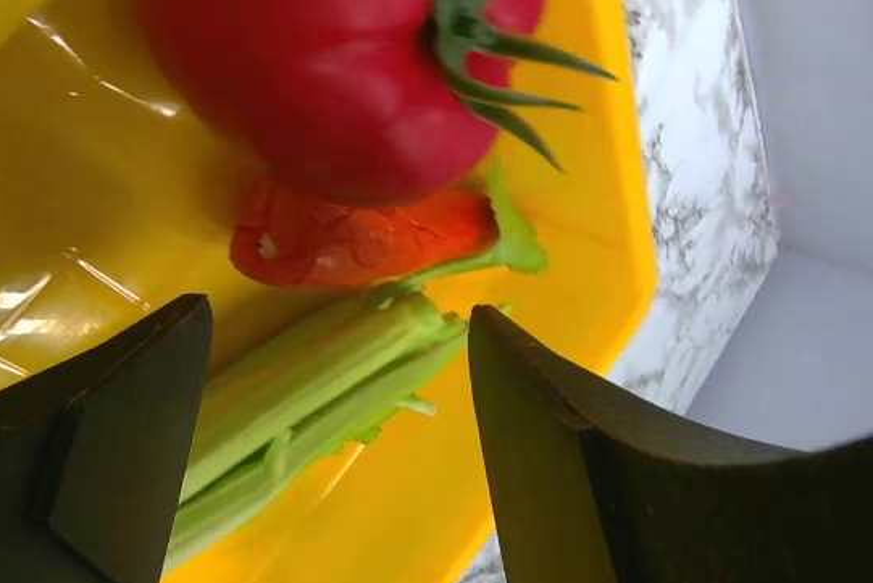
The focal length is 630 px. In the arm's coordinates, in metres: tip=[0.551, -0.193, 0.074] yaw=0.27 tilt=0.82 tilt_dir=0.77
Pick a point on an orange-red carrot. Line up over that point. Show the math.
Orange-red carrot: at (294, 239)
Where the gripper would land: (290, 291)
Error right in the image ≈ 0.002 m
Error up in the image ≈ 0.015 m
Image right, in the arm's axes = (cos(yaw), sin(yaw)) = (cos(0.27), sin(0.27)) = (0.964, 0.267)
Image up, in the arm's axes = (-sin(yaw), cos(yaw)) = (-0.267, 0.964)
Move = error right · image right + error up · image up = 0.002 · (0.964, 0.267) + 0.015 · (-0.267, 0.964) = (-0.002, 0.015) m
Target = tip + move = (0.551, -0.193) + (-0.002, 0.015) = (0.549, -0.178) m
Distance to move = √((-0.002)² + 0.015²) = 0.015 m
Lined up to begin with (within 0.02 m)? 0.015 < 0.02, so yes
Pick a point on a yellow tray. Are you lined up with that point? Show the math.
Yellow tray: at (45, 207)
Where the gripper would land: (290, 291)
Error right in the image ≈ -0.043 m
Error up in the image ≈ 0.028 m
Image right, in the arm's axes = (cos(yaw), sin(yaw)) = (cos(0.27), sin(0.27)) = (0.964, 0.267)
Image up, in the arm's axes = (-sin(yaw), cos(yaw)) = (-0.267, 0.964)
Move = error right · image right + error up · image up = -0.043 · (0.964, 0.267) + 0.028 · (-0.267, 0.964) = (-0.049, 0.016) m
Target = tip + move = (0.551, -0.193) + (-0.049, 0.016) = (0.502, -0.177) m
Distance to move = √((-0.049)² + 0.016²) = 0.052 m
Lined up (within 0.02 m)? 0.052 ≥ 0.02, so no
